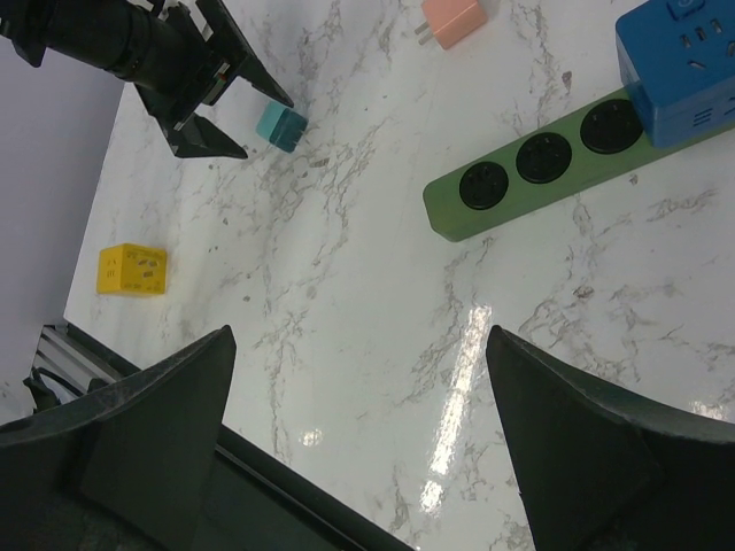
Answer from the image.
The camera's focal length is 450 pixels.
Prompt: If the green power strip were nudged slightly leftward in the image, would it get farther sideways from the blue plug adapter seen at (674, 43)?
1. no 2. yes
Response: 2.

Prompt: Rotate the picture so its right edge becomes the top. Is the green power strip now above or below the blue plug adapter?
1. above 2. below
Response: 2.

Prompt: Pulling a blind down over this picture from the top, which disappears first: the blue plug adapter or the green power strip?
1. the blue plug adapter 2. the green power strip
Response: 1.

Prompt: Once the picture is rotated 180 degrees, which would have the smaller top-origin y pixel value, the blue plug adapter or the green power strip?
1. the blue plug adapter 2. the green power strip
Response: 2.

